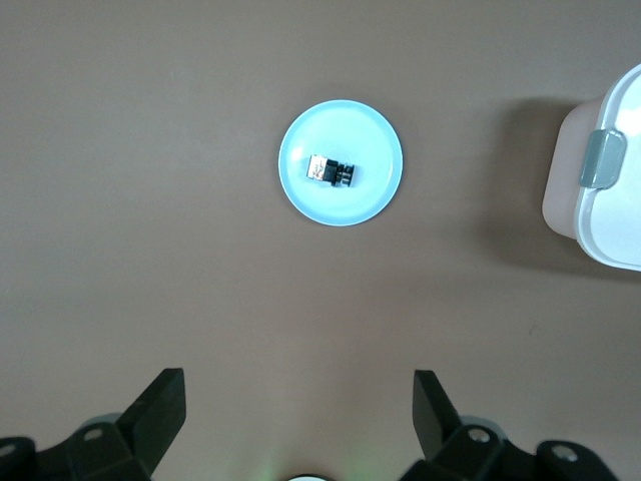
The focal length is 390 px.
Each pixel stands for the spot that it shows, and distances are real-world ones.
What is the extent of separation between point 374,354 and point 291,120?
0.400 m

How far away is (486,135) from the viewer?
0.585 meters

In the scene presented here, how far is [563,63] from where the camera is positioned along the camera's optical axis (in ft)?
1.850

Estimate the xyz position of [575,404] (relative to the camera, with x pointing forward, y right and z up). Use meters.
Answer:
(0.654, 0.428, -0.271)

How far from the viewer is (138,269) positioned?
25.15 inches

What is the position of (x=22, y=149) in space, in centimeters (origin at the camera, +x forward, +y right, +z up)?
(61.2, -47.9, 15.1)

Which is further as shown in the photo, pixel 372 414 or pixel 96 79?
pixel 372 414

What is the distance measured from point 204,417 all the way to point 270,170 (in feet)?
1.461

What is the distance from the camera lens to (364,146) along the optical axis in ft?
1.931

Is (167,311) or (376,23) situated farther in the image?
(167,311)

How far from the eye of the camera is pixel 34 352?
67.1 cm

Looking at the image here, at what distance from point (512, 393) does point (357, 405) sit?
0.264 meters

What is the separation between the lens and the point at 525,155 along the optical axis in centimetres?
58.8

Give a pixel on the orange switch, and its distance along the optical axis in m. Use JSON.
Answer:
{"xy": [329, 171], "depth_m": 0.570}

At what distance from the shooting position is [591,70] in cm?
56.4

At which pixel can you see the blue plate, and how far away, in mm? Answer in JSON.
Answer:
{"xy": [346, 205], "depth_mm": 604}

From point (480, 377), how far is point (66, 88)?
0.810 meters

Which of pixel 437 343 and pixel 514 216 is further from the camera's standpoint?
pixel 437 343

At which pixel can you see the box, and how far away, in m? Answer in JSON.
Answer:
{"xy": [611, 190], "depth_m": 0.442}

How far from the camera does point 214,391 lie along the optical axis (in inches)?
26.46
